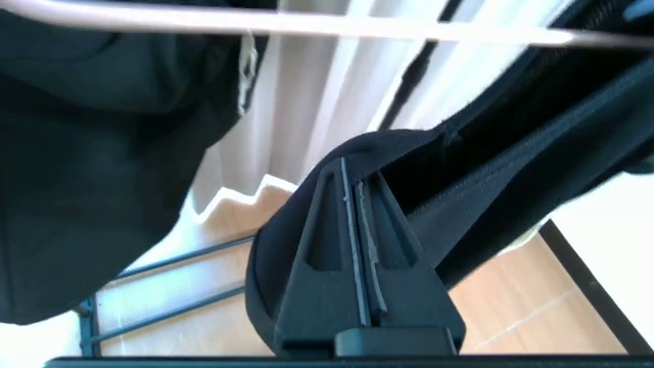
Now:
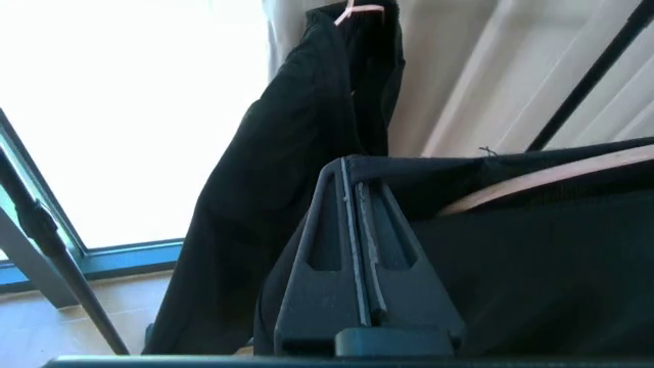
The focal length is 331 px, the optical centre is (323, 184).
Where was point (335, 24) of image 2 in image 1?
out of view
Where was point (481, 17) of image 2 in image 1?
out of view
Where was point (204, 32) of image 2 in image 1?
out of view
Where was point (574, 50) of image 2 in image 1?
out of view
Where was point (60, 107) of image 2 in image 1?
out of view
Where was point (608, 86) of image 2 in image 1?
out of view
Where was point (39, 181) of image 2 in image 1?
out of view
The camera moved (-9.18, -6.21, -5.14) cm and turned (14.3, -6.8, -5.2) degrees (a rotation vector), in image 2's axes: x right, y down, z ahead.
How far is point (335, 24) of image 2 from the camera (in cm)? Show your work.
Match in image 1: out of view, so can't triangulate
Depth by eye ≈ 30.0 cm
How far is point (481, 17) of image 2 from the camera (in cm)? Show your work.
Match in image 1: out of view, so can't triangulate
Depth by eye ≈ 58.9 cm
